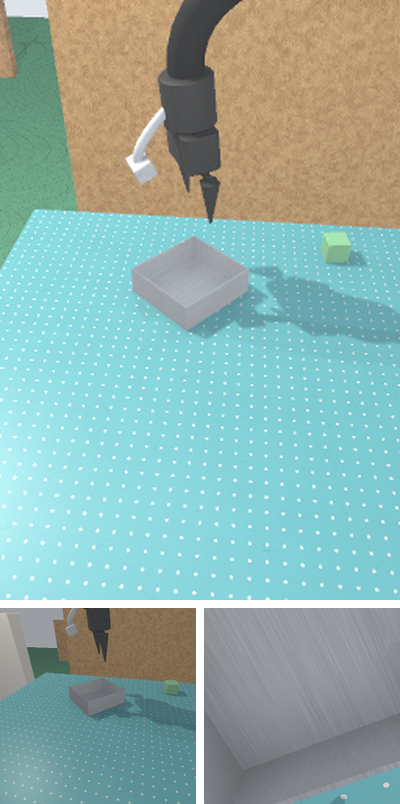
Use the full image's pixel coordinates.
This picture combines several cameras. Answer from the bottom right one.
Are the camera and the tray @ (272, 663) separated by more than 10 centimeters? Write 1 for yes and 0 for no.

1

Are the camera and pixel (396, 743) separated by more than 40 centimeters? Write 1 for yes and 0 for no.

0

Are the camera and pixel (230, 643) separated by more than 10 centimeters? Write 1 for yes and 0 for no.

1

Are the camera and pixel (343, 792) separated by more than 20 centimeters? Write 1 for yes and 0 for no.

1

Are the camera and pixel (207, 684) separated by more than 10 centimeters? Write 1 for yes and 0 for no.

1

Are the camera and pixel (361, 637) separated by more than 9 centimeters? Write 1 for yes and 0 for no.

1

